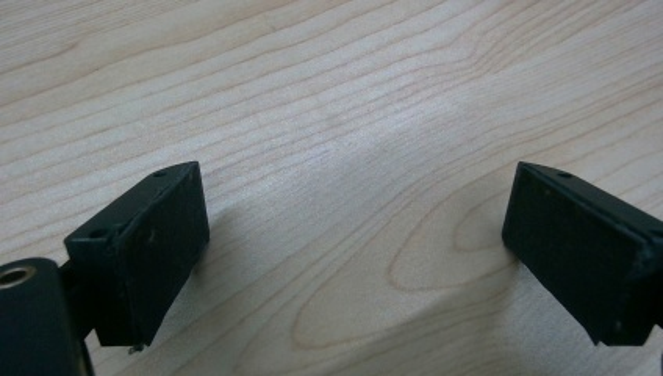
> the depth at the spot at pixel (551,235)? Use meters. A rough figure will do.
around 0.08 meters
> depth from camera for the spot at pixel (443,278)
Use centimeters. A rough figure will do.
around 10 centimeters
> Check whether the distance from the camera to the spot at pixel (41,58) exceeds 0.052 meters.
yes
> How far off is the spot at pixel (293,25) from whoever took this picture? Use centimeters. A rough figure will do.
around 13 centimeters
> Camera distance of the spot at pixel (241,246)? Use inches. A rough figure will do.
around 4 inches
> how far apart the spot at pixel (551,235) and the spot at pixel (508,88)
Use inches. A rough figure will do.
around 3 inches
